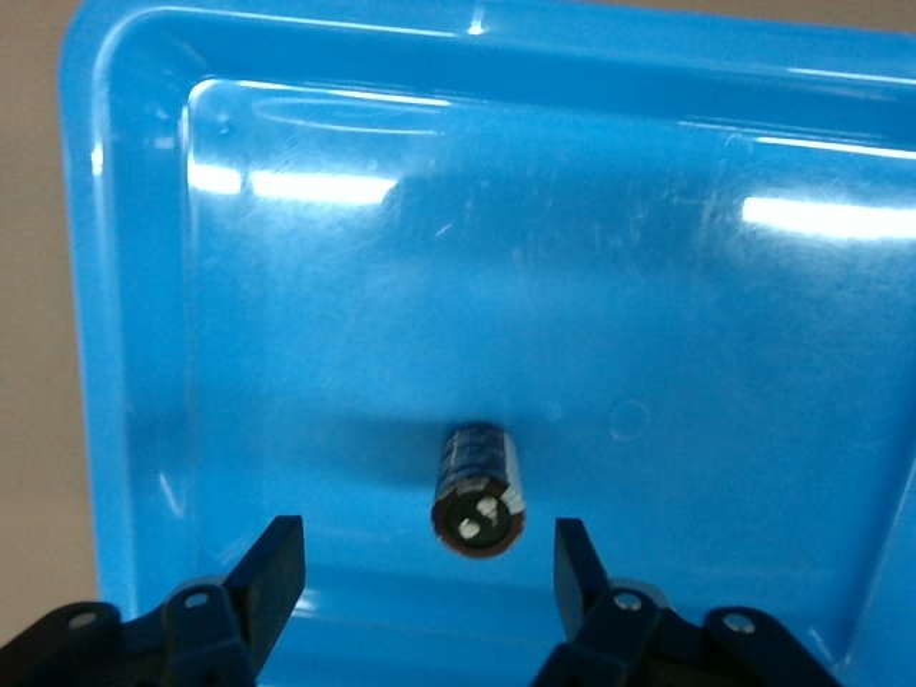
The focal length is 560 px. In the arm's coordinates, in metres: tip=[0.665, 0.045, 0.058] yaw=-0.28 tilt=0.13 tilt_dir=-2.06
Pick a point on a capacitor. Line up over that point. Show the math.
Capacitor: at (475, 488)
Where the gripper would land: (431, 533)
Error right in the image: about 0.014 m
Error up in the image: about 0.016 m
Image right, in the arm's axes = (cos(yaw), sin(yaw)) = (cos(-0.28), sin(-0.28)) = (0.961, -0.276)
Image up, in the arm's axes = (-sin(yaw), cos(yaw)) = (0.276, 0.961)
Move = error right * image right + error up * image up = 0.014 * (0.961, -0.276) + 0.016 * (0.276, 0.961) = (0.018, 0.012) m
Goal = tip + move = (0.665, 0.045) + (0.018, 0.012) = (0.683, 0.057) m
Distance to move = sqrt(0.018^2 + 0.012^2) = 0.022 m
Lined up to begin with (within 0.02 m)? 0.022 >= 0.02, so no
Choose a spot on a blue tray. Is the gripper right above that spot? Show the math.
Blue tray: at (130, 286)
Where the gripper would land: (431, 533)
Error right in the image: about -0.102 m
Error up in the image: about 0.078 m
Image right, in the arm's axes = (cos(yaw), sin(yaw)) = (cos(-0.28), sin(-0.28)) = (0.961, -0.276)
Image up, in the arm's axes = (-sin(yaw), cos(yaw)) = (0.276, 0.961)
Move = error right * image right + error up * image up = -0.102 * (0.961, -0.276) + 0.078 * (0.276, 0.961) = (-0.076, 0.103) m
Goal = tip + move = (0.665, 0.045) + (-0.076, 0.103) = (0.589, 0.148) m
Distance to move = sqrt((-0.076)^2 + 0.103^2) = 0.128 m
Lined up (within 0.02 m)? 0.128 >= 0.02, so no
